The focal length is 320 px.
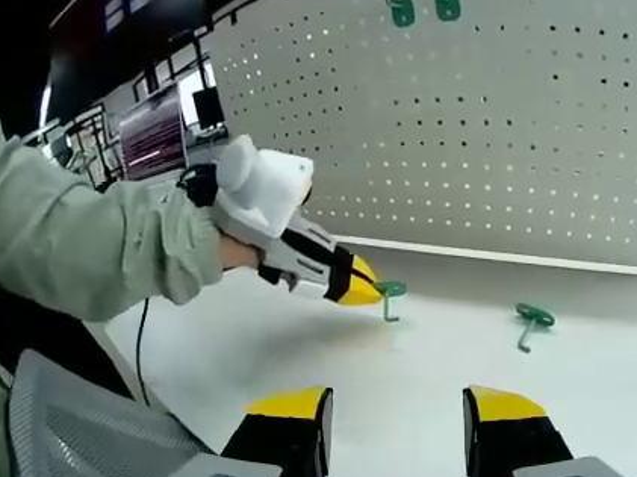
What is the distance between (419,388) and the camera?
9.87 inches

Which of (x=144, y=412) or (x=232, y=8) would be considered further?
(x=232, y=8)

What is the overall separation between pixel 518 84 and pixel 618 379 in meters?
0.303

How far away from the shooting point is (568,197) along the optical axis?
26.8 centimetres

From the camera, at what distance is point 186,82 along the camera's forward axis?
513.1 centimetres

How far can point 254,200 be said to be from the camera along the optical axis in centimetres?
24.0

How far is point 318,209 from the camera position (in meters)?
0.503

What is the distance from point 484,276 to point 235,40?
0.494m

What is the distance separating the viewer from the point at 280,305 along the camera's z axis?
0.411 meters

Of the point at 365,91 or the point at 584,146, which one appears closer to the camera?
the point at 584,146

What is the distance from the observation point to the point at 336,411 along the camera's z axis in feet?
0.840

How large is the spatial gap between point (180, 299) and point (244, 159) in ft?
0.443

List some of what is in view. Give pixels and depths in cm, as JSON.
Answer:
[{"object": "white pegboard", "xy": [556, 124], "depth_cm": 24.1}, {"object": "hook", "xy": [395, 288], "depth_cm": 31.4}]

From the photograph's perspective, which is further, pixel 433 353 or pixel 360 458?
pixel 433 353

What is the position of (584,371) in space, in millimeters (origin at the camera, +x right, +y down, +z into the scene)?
(227, 122, 191)

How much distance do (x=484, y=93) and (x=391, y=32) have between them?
0.123m

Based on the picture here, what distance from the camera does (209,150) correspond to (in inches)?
105.98

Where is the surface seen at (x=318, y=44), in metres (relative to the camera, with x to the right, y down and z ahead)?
(-0.012, -0.241, 0.350)
